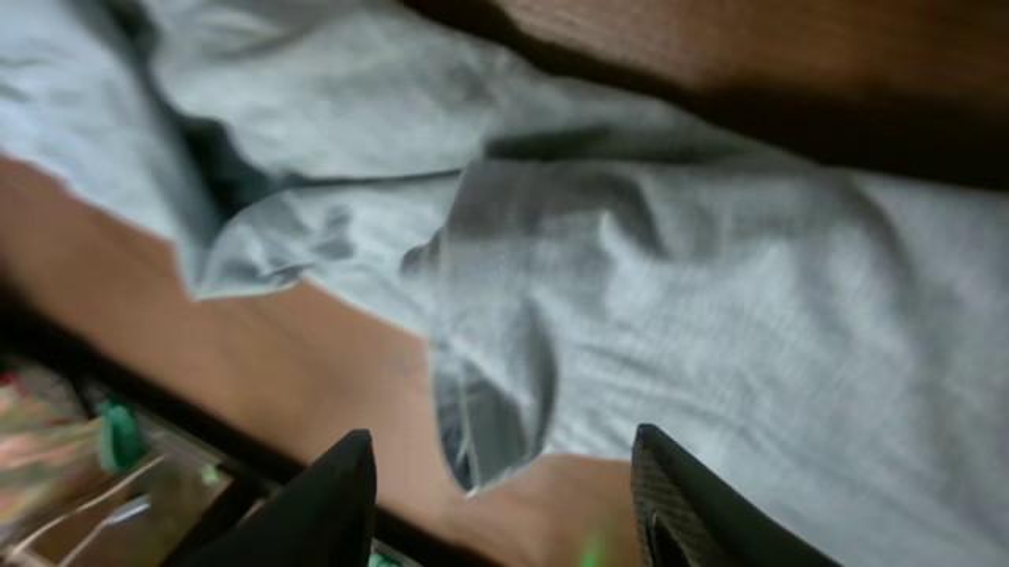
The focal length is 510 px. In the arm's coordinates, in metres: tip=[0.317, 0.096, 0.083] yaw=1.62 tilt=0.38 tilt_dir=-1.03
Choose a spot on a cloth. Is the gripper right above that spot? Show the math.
Cloth: pixel (642, 273)
Spot straight below the gripper: (569, 300)
Gap right in the image ≈ 0.018 m
Gap up in the image ≈ 0.010 m
Image right, in the arm's axes = (cos(yaw), sin(yaw)) = (cos(1.62), sin(1.62)) = (-0.049, 0.999)
Image up, in the arm's axes = (-sin(yaw), cos(yaw)) = (-0.999, -0.049)
Move = gap right × image right + gap up × image up = 0.018 × (-0.049, 0.999) + 0.010 × (-0.999, -0.049) = (-0.011, 0.017) m
New position = tip + move = (0.317, 0.096) + (-0.011, 0.017) = (0.306, 0.113) m
Distance to move = √((-0.011)² + 0.017²) = 0.02025 m
Lined up (within 0.02 m)? 0.02025 ≥ 0.02, so no
